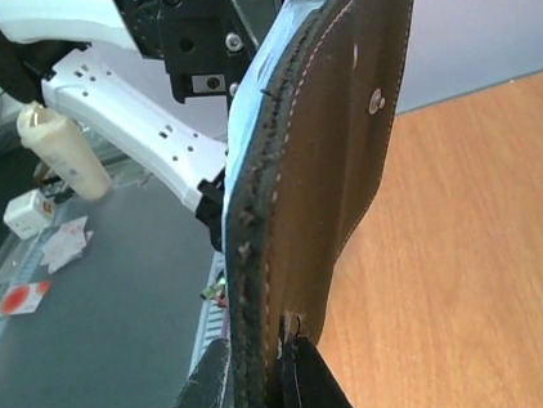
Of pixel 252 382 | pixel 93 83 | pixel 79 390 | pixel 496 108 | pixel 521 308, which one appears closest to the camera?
pixel 252 382

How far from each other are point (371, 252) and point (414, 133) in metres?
0.199

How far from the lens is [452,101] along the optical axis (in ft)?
2.234

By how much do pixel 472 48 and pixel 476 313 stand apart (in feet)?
1.389

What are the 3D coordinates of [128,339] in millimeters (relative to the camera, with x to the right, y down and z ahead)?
(-171, 161, 605)

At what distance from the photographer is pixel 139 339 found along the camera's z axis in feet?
1.958

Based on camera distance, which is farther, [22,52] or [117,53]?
[117,53]

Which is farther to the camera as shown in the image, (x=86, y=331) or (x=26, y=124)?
(x=26, y=124)

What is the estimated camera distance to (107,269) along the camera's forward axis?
719 mm

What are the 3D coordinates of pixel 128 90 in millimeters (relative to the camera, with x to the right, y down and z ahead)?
(-143, -113, 497)

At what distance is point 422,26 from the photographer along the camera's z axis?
70.1 centimetres

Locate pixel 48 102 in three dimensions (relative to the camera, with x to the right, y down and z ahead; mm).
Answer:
(-226, -103, 501)

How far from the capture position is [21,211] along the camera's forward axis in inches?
32.96

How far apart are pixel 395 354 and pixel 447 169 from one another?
0.791ft

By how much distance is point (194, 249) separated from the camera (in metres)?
0.673

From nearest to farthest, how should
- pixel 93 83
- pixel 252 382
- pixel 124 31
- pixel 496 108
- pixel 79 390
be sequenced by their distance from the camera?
1. pixel 252 382
2. pixel 124 31
3. pixel 93 83
4. pixel 79 390
5. pixel 496 108

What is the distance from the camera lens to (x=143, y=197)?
32.19 inches

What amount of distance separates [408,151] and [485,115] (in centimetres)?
10.5

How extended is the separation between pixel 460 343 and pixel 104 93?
40.0cm

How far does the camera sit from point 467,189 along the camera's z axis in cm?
56.2

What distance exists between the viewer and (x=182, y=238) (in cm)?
70.1

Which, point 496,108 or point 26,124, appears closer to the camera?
point 496,108

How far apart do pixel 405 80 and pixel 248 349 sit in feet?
2.452
